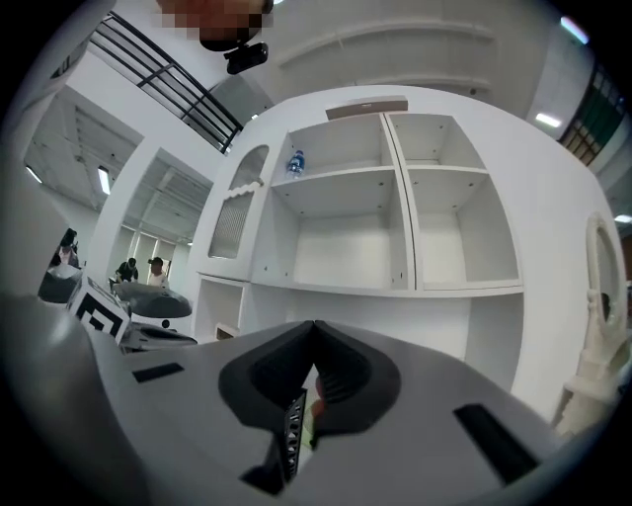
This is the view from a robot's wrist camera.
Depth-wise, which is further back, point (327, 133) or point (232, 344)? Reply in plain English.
Between point (327, 133) and point (232, 344), the object deeper in the scene is point (327, 133).
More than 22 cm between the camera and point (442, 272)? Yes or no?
yes
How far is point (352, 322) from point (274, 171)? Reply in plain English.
Measured in 3D, the distance from point (352, 322) to point (274, 171) is 61.5 cm.
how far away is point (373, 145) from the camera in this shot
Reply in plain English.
The camera sees point (373, 145) at a depth of 56.3 cm.
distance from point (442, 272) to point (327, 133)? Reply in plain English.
As the crow flies, point (442, 272) to point (327, 133) is 70.8 cm.
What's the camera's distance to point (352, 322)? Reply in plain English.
The z-distance from the camera to point (352, 322) is 51.1 cm.
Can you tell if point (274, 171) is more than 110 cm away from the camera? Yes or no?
no
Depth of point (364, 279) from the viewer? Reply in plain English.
The picture puts point (364, 279) at a depth of 51.6 cm.
